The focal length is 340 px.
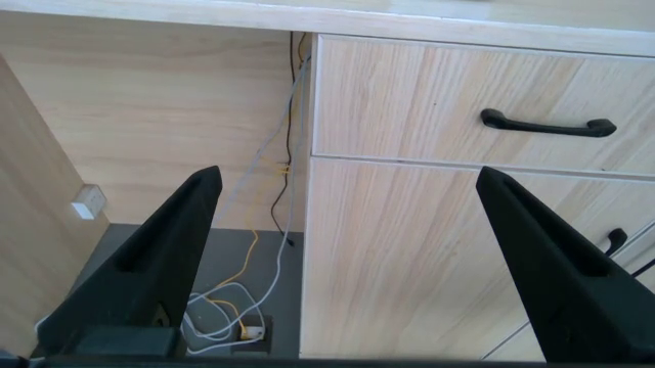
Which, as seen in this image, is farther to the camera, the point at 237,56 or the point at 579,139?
the point at 237,56

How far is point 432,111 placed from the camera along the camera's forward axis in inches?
12.52

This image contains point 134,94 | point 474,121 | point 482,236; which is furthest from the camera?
point 134,94

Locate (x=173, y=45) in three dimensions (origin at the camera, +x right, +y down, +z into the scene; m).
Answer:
(-0.371, -0.374, 0.828)

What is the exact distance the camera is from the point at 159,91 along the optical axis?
3.013 ft

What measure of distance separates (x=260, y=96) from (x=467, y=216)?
2.184ft

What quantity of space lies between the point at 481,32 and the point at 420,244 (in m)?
0.291

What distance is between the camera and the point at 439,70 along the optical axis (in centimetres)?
28.8

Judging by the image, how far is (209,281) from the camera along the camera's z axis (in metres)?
1.199

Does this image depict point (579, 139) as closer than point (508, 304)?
Yes

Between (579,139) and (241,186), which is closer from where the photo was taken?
(579,139)

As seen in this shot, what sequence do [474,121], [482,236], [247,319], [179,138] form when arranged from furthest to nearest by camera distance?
[247,319] > [179,138] > [482,236] > [474,121]

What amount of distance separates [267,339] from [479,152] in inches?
37.34

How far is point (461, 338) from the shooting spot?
28.54 inches

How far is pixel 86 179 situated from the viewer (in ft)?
3.848

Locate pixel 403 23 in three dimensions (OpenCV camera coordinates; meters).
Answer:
(0.057, -0.134, 0.259)

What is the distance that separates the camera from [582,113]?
0.316 metres

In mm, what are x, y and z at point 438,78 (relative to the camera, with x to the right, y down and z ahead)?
(94, -104, 292)

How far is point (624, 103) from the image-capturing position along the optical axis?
0.308 meters

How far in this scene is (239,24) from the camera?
0.261 metres

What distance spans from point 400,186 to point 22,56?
3.357 feet

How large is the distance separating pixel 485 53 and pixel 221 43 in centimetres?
70.8

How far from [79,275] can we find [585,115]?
55.99 inches
